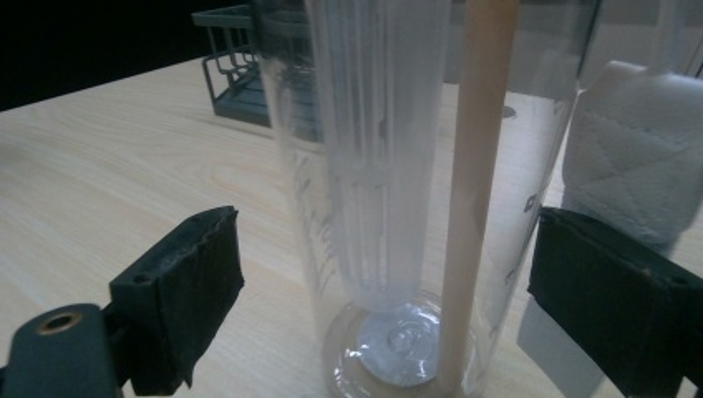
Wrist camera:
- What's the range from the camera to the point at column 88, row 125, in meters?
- Its depth is about 0.405 m.
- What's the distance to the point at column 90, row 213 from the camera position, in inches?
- That's 10.2 in.
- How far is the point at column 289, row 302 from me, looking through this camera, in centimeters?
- Its depth is about 18.3 cm.
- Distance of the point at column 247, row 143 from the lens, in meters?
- Estimated at 0.342 m.
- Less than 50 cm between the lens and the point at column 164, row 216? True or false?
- True.
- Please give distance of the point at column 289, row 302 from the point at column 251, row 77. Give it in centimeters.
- About 31.2 cm, straight-line.
